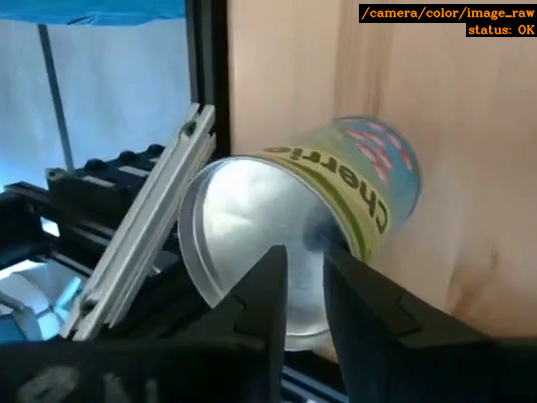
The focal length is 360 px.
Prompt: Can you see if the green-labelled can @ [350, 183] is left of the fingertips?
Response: no

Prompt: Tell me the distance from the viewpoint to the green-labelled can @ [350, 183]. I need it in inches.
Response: 4.3

